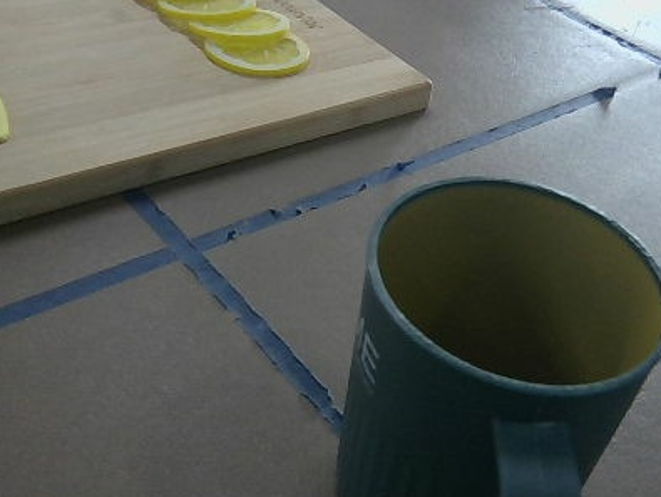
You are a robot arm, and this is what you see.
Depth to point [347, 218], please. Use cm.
36.8 cm

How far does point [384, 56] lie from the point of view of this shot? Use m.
0.468 m

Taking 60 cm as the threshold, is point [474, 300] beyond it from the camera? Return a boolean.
false

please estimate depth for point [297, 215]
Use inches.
14.5 in

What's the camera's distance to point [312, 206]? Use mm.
372 mm

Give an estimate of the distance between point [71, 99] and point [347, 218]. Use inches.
5.8 in

